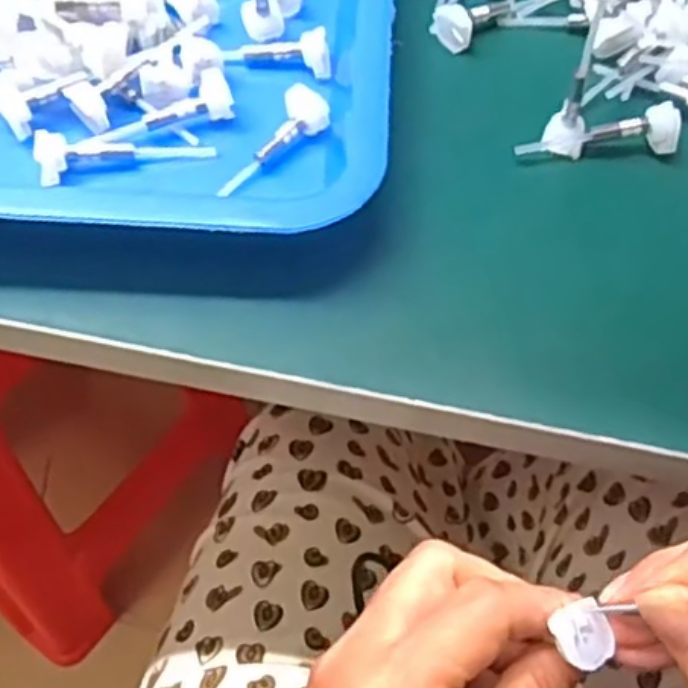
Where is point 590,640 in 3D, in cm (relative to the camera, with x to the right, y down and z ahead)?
(7.2, 8.7, 24.7)

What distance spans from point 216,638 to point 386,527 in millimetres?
125

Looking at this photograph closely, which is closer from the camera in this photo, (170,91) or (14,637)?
(170,91)

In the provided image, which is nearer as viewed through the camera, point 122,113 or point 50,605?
point 122,113

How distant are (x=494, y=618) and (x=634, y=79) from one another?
0.247 metres

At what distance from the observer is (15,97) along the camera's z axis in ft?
1.139

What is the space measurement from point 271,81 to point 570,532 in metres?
0.370

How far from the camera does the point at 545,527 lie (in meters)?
0.608

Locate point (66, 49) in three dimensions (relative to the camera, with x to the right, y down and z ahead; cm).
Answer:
(-11.0, -11.7, 36.0)

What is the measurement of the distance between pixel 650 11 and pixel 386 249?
169 mm

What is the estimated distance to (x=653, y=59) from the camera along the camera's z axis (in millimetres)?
375

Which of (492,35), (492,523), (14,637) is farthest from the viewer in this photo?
(14,637)

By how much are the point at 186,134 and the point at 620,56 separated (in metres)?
0.188

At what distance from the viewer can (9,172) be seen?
34.4 cm

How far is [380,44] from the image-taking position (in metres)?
0.346

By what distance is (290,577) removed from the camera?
19.33 inches

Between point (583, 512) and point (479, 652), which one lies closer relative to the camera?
point (479, 652)

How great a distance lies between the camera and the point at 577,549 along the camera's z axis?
1.859 ft

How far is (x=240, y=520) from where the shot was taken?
533 millimetres

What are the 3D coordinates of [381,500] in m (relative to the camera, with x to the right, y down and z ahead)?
(0.024, 0.100, 0.551)

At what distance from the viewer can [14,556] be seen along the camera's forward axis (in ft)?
2.571

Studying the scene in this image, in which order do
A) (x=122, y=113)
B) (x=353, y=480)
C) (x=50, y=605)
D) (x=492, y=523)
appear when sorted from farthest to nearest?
1. (x=50, y=605)
2. (x=492, y=523)
3. (x=353, y=480)
4. (x=122, y=113)

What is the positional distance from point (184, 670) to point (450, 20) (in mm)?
354
